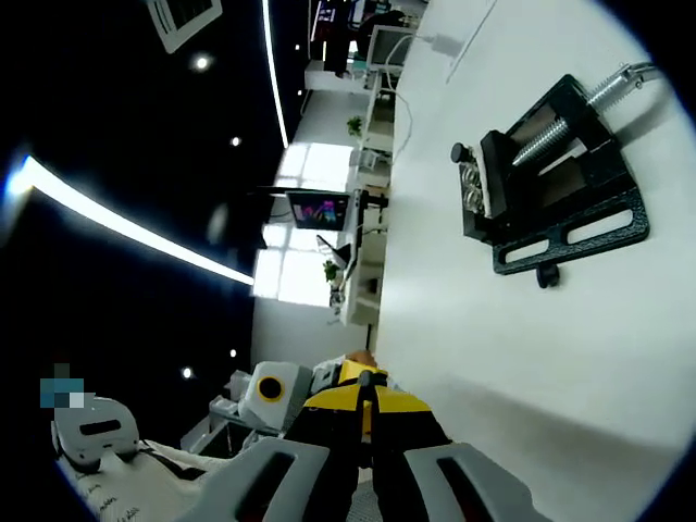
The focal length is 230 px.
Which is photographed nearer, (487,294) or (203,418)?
(487,294)

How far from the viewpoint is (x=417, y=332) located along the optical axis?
0.377 m

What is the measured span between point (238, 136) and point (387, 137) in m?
2.431

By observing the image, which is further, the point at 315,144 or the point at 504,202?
the point at 315,144

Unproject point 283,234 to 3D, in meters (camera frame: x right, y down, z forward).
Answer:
(-1.538, -0.858, 4.382)

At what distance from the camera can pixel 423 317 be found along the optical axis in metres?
0.360

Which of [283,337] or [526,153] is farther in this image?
[283,337]

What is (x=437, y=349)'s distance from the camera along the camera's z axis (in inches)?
11.48

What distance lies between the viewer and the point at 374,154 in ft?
12.270

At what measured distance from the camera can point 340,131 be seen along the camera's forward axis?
14.691 ft

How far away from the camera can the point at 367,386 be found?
11.7 centimetres

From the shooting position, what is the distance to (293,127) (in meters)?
4.364

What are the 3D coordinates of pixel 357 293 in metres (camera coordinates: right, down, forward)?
(-0.028, 0.145, 2.114)

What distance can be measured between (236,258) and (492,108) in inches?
161.68

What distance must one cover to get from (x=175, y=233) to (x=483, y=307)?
2960 millimetres

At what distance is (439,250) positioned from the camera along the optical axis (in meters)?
0.331

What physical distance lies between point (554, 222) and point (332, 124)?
565.3 cm

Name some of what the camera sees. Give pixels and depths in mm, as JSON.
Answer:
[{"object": "loose stopper", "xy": [546, 275], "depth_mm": 120}]
